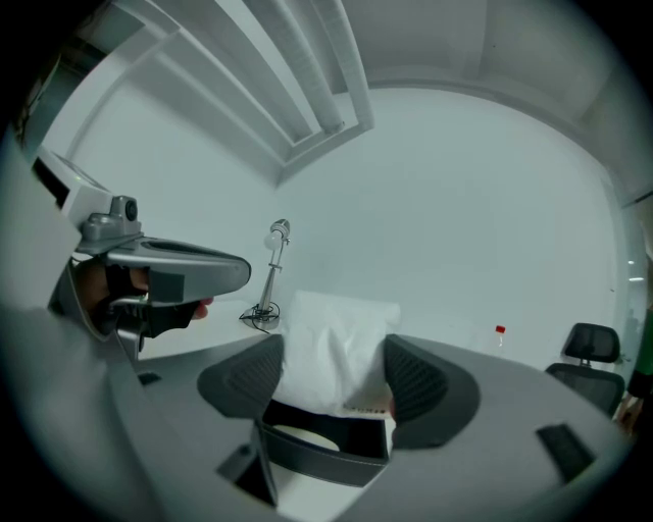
The depth gap between the tissue at (x=337, y=352) and the farther point (x=355, y=275) is 21 in.
Measured point to point, point (x=432, y=316) and the tissue at (x=337, y=352) are 23 in apart.
Of point (x=255, y=271) and point (x=345, y=181), nearest the camera position is point (x=345, y=181).
The image puts point (x=409, y=193) at a depth of 23 in.
Point (x=296, y=288) and point (x=432, y=316) differ in depth, and the closer of them is point (x=432, y=316).
